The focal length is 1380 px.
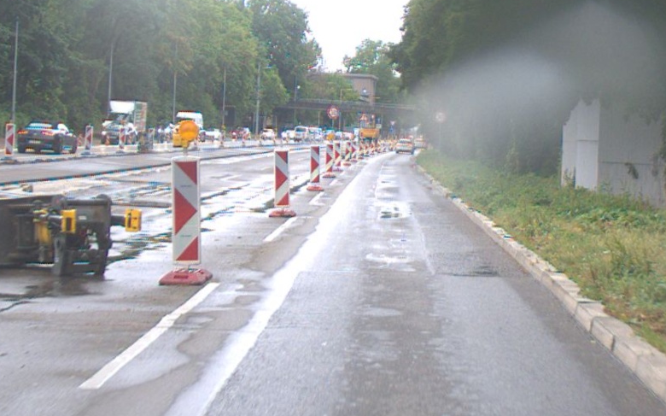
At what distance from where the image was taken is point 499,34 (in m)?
46.3

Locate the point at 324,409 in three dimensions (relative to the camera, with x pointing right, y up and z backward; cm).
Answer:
(-4, -110, -801)

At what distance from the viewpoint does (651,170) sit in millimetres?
31996

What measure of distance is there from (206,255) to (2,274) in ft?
9.84

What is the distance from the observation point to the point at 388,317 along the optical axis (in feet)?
39.6

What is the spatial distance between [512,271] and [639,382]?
7.57m

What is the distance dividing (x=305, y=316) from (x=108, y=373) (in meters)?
3.39

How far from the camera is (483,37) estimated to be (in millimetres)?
55060

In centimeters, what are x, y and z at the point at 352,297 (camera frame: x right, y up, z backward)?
(20, -84, -1365)

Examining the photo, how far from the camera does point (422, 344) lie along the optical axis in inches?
411

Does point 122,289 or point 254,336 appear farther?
point 122,289

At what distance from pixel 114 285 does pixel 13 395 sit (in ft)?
19.1

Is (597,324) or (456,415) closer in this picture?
(456,415)

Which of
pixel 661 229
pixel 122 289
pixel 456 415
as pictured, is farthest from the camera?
pixel 661 229

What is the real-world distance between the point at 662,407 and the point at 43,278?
8089 mm

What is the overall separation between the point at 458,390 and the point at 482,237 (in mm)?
13668

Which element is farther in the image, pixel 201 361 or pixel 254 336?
pixel 254 336

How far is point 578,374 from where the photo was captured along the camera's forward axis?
9.19 m

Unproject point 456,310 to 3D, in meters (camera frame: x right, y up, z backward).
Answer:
(1.14, -0.89, -12.65)

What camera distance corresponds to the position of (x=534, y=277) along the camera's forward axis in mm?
15789

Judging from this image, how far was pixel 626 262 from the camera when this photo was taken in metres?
14.2

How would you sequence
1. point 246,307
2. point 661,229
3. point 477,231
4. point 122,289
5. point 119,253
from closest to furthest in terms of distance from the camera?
point 246,307 < point 122,289 < point 119,253 < point 661,229 < point 477,231

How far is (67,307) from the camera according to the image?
1230 centimetres
